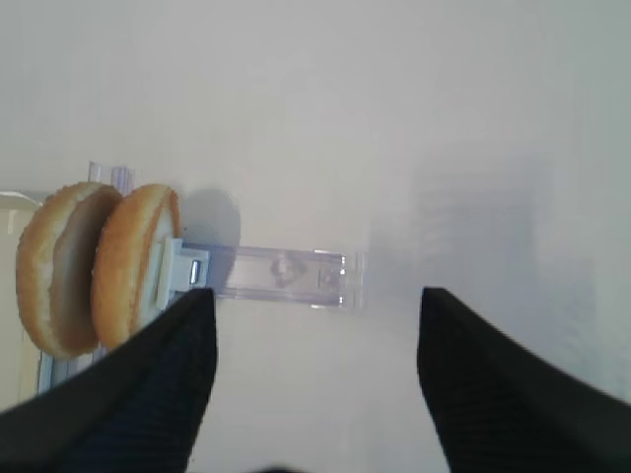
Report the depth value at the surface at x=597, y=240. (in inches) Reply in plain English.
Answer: In this image, the depth of the surface at x=597, y=240 is roughly 12.2 inches.
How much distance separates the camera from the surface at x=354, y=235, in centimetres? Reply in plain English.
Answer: In camera coordinates, the surface at x=354, y=235 has a depth of 31.9 centimetres.
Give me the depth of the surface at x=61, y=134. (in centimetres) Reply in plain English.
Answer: In camera coordinates, the surface at x=61, y=134 has a depth of 33.5 centimetres.
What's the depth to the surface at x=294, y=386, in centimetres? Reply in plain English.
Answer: The surface at x=294, y=386 appears at a camera distance of 31.8 centimetres.
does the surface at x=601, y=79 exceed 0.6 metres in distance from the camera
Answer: No
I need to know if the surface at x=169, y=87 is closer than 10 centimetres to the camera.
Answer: No
